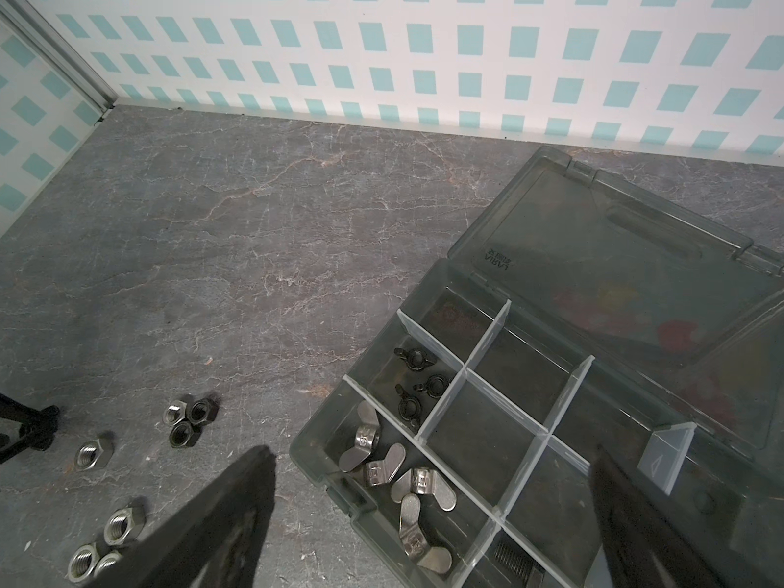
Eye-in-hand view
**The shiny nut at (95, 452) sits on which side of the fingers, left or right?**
left

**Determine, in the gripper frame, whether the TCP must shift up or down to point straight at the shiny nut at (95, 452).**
The gripper should go down.

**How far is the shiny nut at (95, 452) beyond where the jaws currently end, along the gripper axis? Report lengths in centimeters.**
The shiny nut at (95, 452) is 14.3 centimeters ahead.

